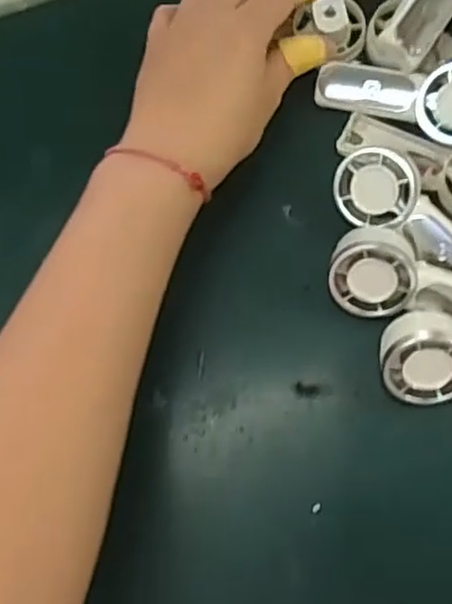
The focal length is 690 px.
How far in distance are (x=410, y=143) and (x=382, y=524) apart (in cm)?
23.3

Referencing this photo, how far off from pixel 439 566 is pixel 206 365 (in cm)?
18.7

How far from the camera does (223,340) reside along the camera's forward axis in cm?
40.6

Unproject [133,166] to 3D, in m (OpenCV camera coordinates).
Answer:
(-0.040, -0.059, 0.297)

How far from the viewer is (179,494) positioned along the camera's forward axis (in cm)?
40.3

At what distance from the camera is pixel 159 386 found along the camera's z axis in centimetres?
38.6

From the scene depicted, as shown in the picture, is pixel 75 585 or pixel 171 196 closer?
pixel 75 585

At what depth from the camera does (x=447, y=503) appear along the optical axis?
425mm

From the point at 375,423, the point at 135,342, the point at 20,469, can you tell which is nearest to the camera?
the point at 20,469

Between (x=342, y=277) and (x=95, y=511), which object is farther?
(x=342, y=277)

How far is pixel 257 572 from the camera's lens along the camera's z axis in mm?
413

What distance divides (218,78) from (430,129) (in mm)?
108

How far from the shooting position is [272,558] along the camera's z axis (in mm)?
416

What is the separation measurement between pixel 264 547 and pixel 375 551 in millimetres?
70

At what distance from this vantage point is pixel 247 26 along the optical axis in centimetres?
30.8

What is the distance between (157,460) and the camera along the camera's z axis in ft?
1.294

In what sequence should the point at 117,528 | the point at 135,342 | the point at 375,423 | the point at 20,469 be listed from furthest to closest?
the point at 375,423, the point at 117,528, the point at 135,342, the point at 20,469

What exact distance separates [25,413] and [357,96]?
0.707 ft

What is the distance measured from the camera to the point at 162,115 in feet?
1.008

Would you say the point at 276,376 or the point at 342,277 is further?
the point at 276,376

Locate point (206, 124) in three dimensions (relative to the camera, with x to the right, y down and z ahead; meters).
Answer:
(-0.009, -0.080, 0.304)

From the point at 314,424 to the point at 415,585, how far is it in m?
0.110

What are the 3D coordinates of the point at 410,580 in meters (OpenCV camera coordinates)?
(0.111, 0.164, 0.421)
